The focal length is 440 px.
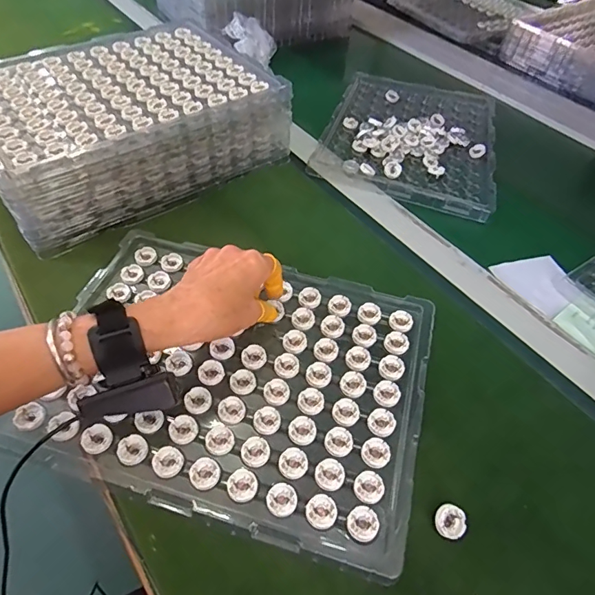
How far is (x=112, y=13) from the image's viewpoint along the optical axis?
94.0 cm

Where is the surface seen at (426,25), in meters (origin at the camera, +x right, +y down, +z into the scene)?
(0.292, -0.615, 1.007)

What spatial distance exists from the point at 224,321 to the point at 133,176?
0.254 metres

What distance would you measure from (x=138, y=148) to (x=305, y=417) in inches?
13.34

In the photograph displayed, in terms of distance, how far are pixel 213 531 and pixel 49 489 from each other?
82.9 centimetres

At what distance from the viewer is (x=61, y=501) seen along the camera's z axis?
0.960m

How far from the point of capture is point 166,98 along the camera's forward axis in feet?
1.749

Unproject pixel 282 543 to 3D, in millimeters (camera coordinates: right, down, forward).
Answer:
(-11, 179, 323)

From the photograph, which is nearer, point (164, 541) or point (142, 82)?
point (164, 541)

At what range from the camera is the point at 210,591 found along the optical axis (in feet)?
1.016

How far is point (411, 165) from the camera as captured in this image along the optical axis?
658 mm

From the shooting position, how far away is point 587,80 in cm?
84.3

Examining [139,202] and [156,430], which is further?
[139,202]

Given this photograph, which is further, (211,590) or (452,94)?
(452,94)

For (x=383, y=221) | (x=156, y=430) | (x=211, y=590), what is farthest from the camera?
(x=383, y=221)

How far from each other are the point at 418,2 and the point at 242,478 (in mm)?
1181

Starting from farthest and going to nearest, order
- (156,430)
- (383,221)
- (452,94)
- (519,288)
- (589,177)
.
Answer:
(589,177), (452,94), (383,221), (519,288), (156,430)

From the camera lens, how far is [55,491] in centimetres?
96.6

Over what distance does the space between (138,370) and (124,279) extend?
158 mm

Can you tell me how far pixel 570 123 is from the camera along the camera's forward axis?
0.798 metres

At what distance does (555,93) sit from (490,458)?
0.785 m

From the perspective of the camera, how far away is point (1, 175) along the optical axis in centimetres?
41.7

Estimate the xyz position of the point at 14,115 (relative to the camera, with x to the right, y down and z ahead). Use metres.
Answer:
(-0.313, -0.201, 0.491)
